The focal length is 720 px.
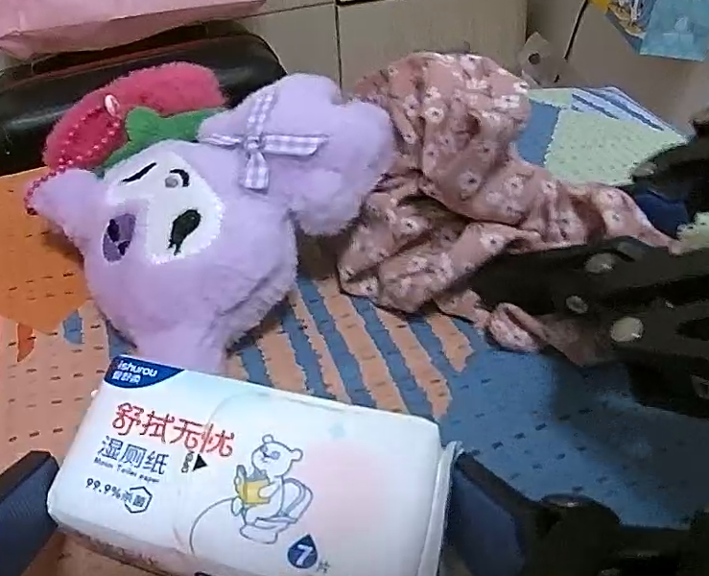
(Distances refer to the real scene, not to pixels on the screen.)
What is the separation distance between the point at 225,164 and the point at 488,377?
9.3 cm

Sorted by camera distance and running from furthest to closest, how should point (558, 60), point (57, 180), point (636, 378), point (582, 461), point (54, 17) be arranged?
1. point (558, 60)
2. point (54, 17)
3. point (57, 180)
4. point (582, 461)
5. point (636, 378)

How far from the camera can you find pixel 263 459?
13.4cm

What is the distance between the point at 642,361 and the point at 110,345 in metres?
0.144

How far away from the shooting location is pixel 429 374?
0.190 meters

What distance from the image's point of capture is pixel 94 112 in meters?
0.221

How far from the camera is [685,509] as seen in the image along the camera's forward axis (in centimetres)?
15.4

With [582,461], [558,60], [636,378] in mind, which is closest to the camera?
[636,378]

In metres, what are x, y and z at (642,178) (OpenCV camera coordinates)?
(0.077, -0.029, 0.179)

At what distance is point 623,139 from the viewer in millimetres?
304

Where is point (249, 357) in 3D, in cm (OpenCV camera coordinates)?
(-2.9, 1.9, 19.5)

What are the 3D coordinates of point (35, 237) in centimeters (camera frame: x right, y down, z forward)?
(-11.6, -1.9, 24.3)

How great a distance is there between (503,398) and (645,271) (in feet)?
0.177

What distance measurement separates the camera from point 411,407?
7.15 inches

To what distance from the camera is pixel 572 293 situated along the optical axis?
0.545 ft

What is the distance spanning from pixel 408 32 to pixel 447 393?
3.079ft

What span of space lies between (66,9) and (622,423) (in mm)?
695

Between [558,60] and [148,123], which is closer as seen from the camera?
[148,123]

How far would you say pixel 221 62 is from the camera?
73.5cm

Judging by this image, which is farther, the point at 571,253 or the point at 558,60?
the point at 558,60

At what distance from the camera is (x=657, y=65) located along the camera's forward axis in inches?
33.45

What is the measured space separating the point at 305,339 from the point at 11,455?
8.7 centimetres

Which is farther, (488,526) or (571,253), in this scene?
(571,253)
